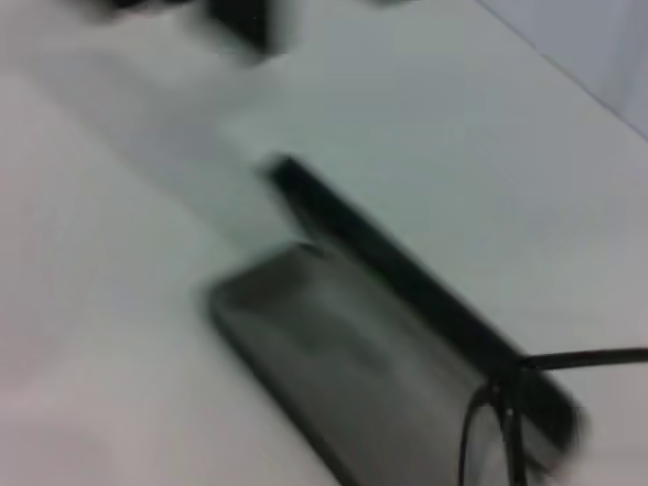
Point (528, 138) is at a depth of 43 centimetres.
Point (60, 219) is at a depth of 32 centimetres.
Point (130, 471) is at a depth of 26 centimetres.
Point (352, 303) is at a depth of 32 centimetres.
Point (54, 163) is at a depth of 35 centimetres.
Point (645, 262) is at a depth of 37 centimetres.
